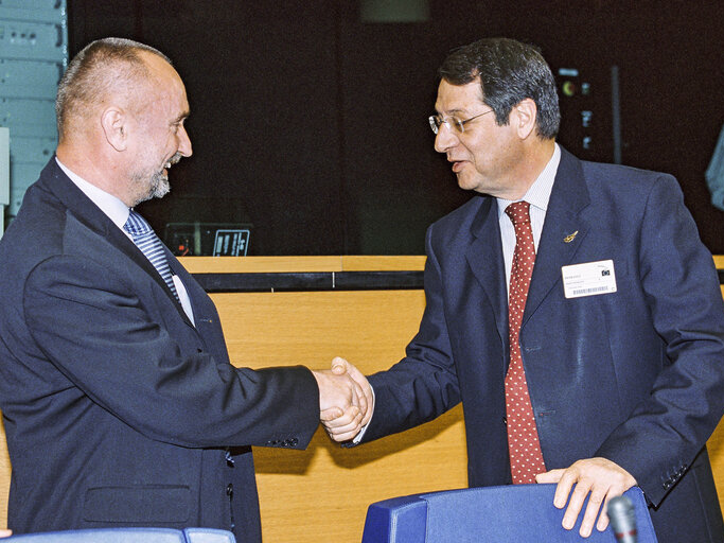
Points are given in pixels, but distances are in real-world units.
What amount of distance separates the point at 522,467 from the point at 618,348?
0.32 meters

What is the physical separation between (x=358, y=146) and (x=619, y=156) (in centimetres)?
175

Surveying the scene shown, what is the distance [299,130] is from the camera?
456 cm

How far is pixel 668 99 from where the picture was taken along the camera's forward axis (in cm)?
542

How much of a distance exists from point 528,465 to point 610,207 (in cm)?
57

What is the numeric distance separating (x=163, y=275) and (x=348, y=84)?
3219 millimetres

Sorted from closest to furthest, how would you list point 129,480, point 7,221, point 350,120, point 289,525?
point 129,480 → point 289,525 → point 7,221 → point 350,120

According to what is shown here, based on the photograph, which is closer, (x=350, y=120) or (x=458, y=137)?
(x=458, y=137)

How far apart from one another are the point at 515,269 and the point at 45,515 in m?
1.08

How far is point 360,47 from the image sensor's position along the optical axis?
476 cm

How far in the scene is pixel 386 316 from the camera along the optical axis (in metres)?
2.52

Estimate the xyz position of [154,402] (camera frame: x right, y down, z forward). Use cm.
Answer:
(-37, 23, 148)

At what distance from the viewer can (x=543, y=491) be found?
3.89 ft

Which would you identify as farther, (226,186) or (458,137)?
(226,186)

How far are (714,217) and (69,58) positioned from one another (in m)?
3.99

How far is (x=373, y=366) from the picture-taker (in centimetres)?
249

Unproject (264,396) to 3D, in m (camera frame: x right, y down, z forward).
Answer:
(-0.19, 0.24, 1.65)

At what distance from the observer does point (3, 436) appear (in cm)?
208

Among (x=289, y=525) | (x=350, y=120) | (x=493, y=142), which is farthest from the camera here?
(x=350, y=120)

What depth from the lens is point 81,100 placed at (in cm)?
169

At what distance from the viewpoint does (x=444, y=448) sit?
2.52 m

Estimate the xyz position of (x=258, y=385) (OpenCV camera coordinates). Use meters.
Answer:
(-0.21, 0.23, 1.66)
